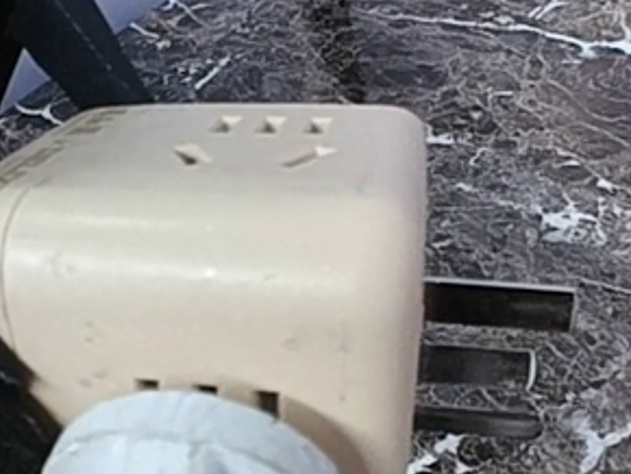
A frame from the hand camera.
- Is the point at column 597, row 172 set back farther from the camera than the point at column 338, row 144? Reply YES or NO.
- YES
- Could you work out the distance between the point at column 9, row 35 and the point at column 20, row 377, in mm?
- 77 mm
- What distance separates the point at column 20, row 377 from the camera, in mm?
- 76 mm
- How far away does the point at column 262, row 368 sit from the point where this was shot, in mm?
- 72 mm
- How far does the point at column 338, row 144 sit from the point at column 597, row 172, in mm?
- 315 mm
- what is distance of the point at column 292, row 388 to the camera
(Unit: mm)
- 72 mm
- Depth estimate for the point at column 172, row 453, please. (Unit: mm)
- 66 mm
